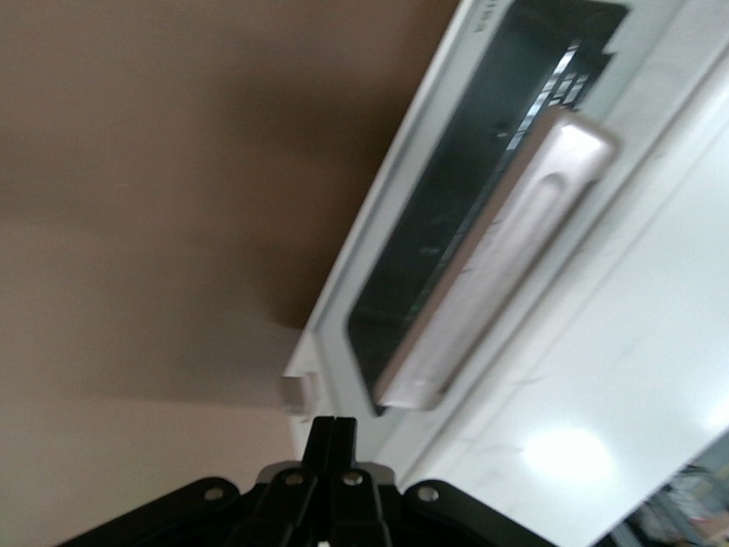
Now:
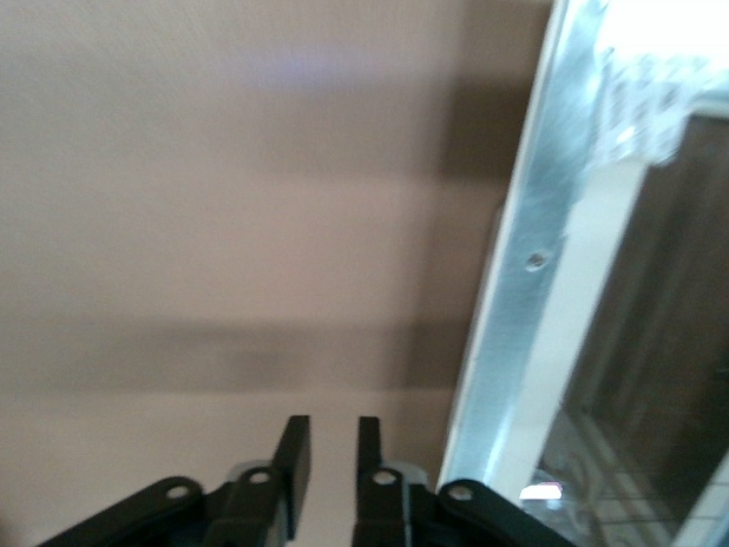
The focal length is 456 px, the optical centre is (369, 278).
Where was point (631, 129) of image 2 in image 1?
out of view
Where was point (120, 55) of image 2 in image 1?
out of view
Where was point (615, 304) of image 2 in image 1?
[283, 60]
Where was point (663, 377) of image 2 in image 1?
[320, 143]
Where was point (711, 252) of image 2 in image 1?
[353, 39]
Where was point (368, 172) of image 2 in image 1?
out of view
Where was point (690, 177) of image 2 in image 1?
out of view
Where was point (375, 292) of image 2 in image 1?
out of view
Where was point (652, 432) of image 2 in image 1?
[313, 193]
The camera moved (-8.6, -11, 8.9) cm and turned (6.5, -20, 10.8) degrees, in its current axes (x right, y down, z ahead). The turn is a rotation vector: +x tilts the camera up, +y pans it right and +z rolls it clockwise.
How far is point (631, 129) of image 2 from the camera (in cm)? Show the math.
Match in image 1: out of view, so can't triangulate
Estimated depth: about 13.7 cm
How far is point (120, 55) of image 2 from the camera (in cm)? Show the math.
Match in image 1: out of view, so can't triangulate
Estimated depth: about 14.5 cm
